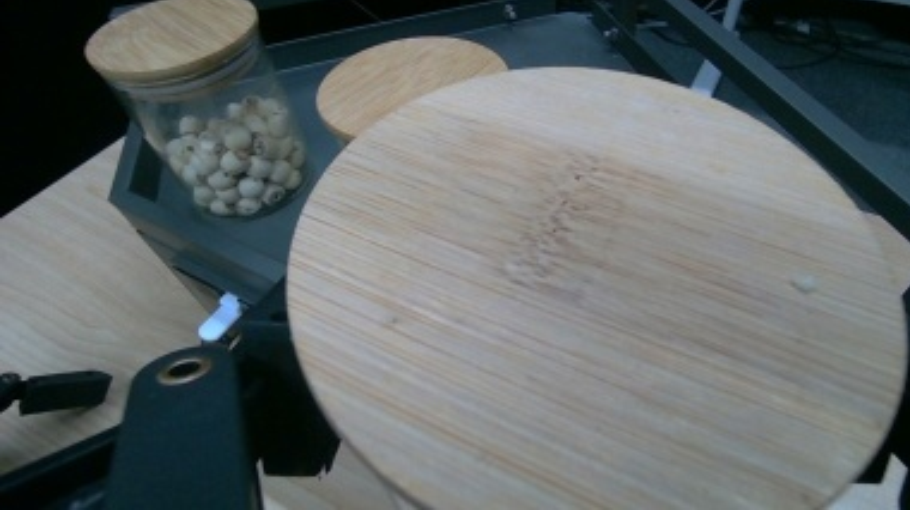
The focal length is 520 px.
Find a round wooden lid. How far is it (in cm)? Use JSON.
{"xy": [597, 319], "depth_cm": 6.8}
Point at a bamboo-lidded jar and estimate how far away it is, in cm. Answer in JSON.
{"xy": [178, 56], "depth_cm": 20.3}
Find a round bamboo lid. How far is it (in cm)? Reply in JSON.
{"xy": [413, 65], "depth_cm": 19.0}
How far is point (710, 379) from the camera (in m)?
0.063
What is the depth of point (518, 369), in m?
0.064
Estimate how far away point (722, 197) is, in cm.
8.0
